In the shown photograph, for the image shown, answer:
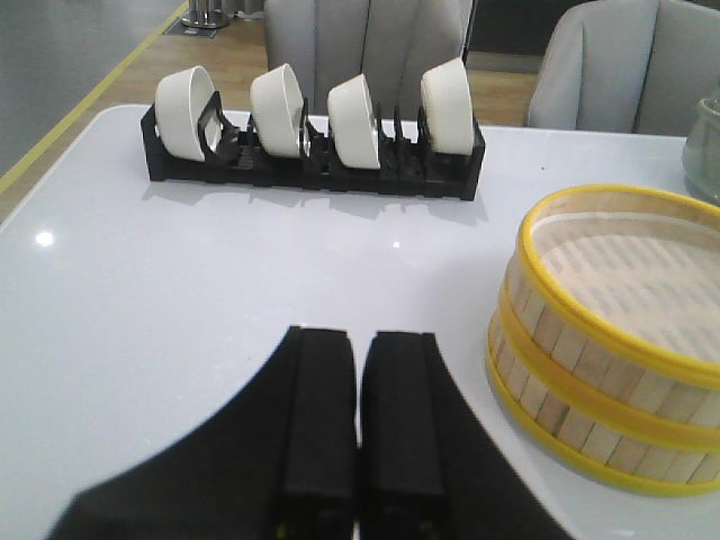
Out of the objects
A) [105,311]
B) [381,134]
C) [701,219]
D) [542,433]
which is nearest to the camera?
[542,433]

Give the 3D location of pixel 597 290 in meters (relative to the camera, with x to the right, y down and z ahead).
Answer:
(0.160, 0.031, 0.374)

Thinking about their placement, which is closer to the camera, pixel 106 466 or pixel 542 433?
pixel 106 466

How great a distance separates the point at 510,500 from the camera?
0.235 feet

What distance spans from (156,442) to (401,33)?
1202 mm

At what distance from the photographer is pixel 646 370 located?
0.328 metres

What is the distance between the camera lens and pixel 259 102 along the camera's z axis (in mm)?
649

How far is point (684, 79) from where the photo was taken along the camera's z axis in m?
0.993

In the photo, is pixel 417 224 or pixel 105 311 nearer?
pixel 105 311

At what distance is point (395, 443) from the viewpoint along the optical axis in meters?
0.081

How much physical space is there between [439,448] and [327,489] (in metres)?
0.018

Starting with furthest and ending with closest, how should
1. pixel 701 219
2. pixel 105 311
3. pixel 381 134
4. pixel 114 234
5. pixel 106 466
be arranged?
1. pixel 381 134
2. pixel 114 234
3. pixel 105 311
4. pixel 701 219
5. pixel 106 466

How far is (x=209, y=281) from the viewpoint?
53.9 centimetres

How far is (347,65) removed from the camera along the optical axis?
1445 mm

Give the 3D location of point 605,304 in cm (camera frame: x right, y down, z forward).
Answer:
(16.0, 3.9, 36.3)

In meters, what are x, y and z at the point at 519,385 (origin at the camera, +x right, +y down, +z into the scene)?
(0.120, 0.106, 0.419)

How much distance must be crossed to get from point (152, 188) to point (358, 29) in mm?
921

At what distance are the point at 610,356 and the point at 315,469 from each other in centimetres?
31.0

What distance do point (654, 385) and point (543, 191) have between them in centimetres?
42.4

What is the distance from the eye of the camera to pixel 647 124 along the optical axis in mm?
1043

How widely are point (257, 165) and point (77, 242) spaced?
0.216m

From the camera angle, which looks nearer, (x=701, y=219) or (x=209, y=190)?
(x=701, y=219)

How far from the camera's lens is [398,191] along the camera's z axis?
0.686m
